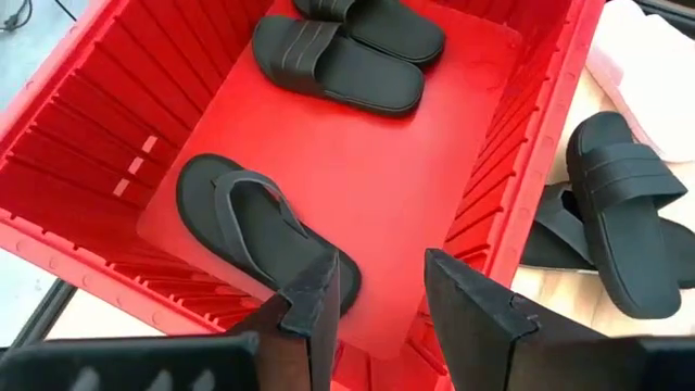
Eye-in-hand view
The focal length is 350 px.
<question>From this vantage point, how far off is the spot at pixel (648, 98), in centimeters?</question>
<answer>About 49.5 cm</answer>
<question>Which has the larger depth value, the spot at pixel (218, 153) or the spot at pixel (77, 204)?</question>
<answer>The spot at pixel (218, 153)</answer>
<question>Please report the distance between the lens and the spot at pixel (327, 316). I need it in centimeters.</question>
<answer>About 7.6 cm</answer>
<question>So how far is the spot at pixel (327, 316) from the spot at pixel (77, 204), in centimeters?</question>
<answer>About 41.9 cm</answer>
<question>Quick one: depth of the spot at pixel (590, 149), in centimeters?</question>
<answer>About 41.1 cm</answer>
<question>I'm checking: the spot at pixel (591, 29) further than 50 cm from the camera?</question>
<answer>No</answer>
